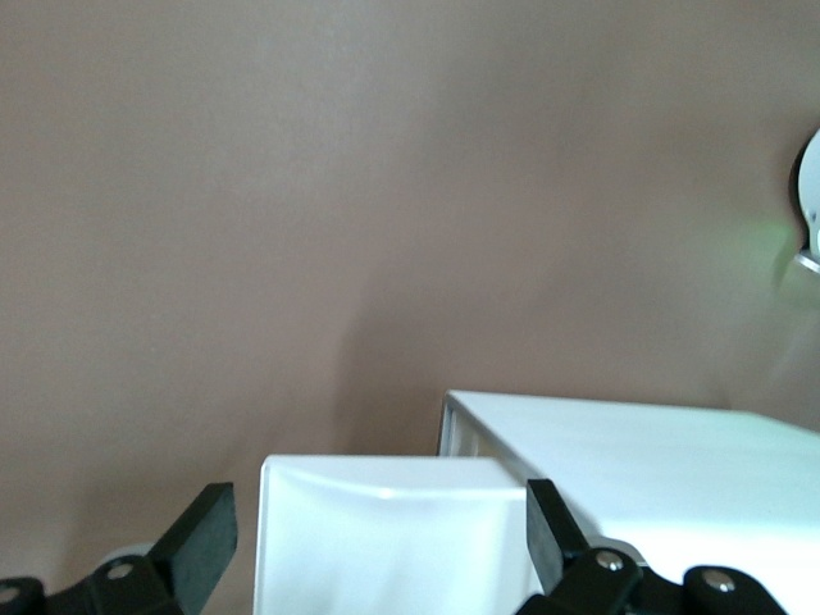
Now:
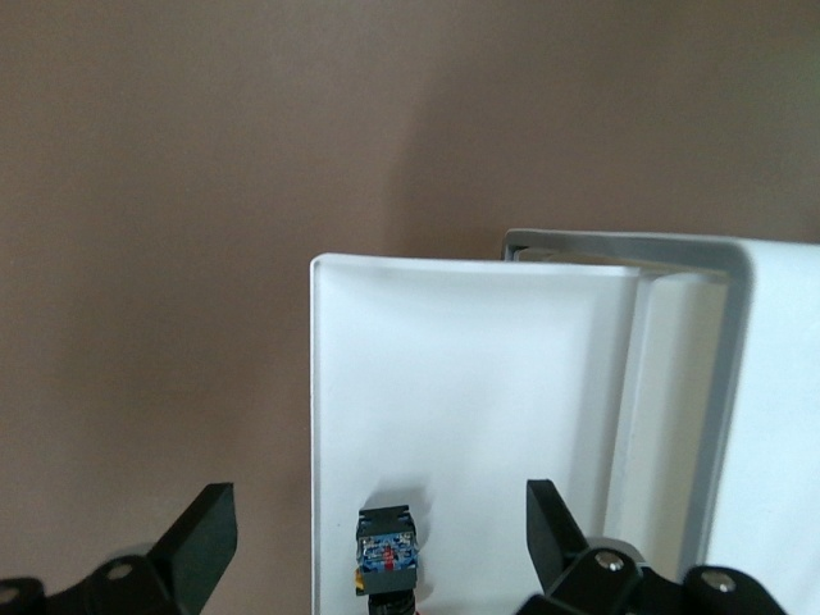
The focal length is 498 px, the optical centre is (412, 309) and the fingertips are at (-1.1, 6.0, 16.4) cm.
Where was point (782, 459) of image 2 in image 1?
out of view
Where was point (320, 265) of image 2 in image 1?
[270, 469]
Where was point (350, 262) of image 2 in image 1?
[294, 473]
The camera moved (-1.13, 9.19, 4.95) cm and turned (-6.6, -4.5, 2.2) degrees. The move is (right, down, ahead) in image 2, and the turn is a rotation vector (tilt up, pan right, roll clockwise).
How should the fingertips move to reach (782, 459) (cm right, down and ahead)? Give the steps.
Match in image 1: out of view, so can't triangulate
Depth by eye ≈ 20.1 cm
Right of the camera ≈ 15.1 cm
Down from the camera ≈ 6.1 cm
Offset = (right, down, depth) - fingertips = (15.1, 6.1, 20.1) - (-1.1, 6.0, 16.4) = (16.2, 0.1, 3.7) cm
Would the fingertips close on that exact spot? no
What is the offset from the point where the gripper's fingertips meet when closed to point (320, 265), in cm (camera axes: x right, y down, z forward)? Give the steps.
Match in image 1: (270, 469)
Lens distortion: small
Without the rotation = (270, 469) rotated by (6.6, 4.5, -2.2) degrees = (320, 410)
Disparity in y = 410 - 265 = 145 px
Pixels from centre = 410 - 309 = 101 px
Depth = (focal length × move down - pixels from centre × move ahead) / disparity = (498 × 9.19 - 101 × 4.95) / 145 = (4576.62 - 499.95) / 145 = 4076.67 / 145 = 28.1 cm
Right of the camera = (x - centre x) × depth / focal length = (320 - 412) × 28.1 / 498 = -5.2 cm
Down from the camera = (y - centre y) × depth / focal length = (265 - 309) × 28.1 / 498 = -2.5 cm
Offset = (right, down, depth) - fingertips = (-5.2, -2.5, 28.1) - (-1.1, 6.0, 16.4) = (-4.1, -8.5, 11.7) cm
Would the fingertips close on that exact spot? no
